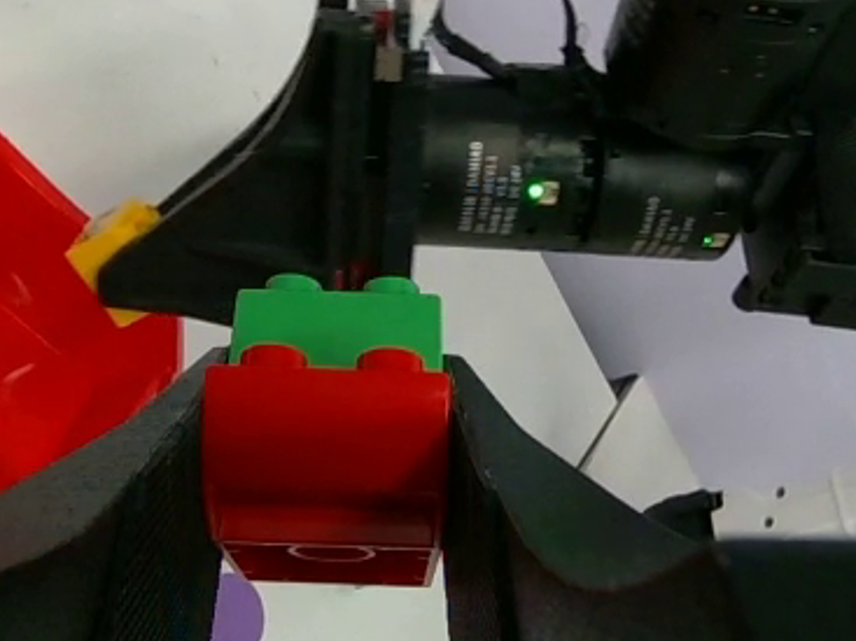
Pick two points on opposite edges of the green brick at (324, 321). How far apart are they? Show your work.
Real span ≈ 3.0 cm
Endpoints: (234, 319), (439, 324)
Apparent span = √((439 − 234)² + (324 − 319)²) = 205 px
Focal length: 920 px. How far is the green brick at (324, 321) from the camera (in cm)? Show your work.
Depth = focal length × real span / apparent span = 920 × 3.0 / 205 = 13.5 cm
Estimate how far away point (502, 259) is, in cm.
78.8
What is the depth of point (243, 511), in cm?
11.9
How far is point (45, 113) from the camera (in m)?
0.480
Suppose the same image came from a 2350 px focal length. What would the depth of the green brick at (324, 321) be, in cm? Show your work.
Depth = focal length × real span / apparent span = 2350 × 3.0 / 205 = 34.4 cm
